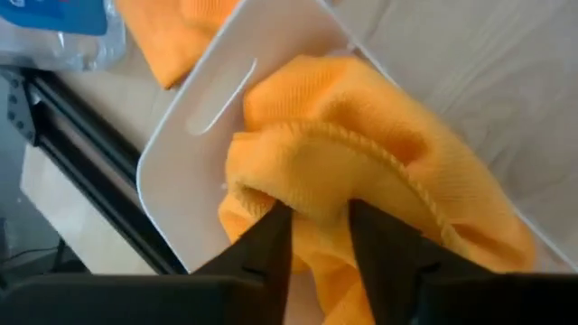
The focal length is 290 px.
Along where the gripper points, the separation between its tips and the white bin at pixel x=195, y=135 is 7.0 centimeters.
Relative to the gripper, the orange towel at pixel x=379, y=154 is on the right.
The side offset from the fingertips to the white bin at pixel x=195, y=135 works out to 6.7 centimeters left.
